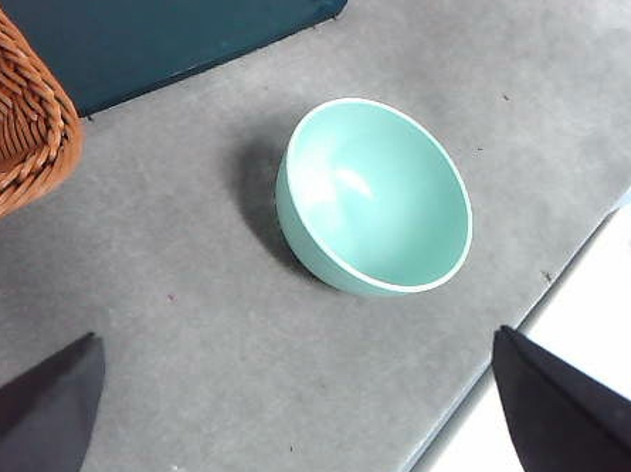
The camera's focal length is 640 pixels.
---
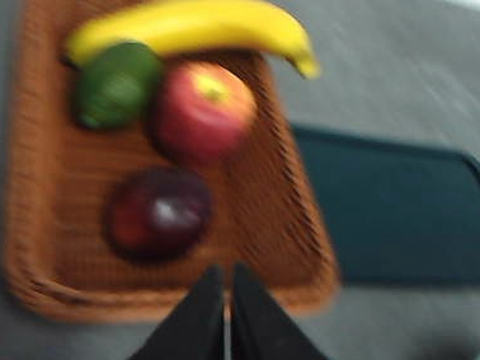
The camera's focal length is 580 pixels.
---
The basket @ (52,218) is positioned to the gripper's left.
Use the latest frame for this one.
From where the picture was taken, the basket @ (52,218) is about 36 cm away.
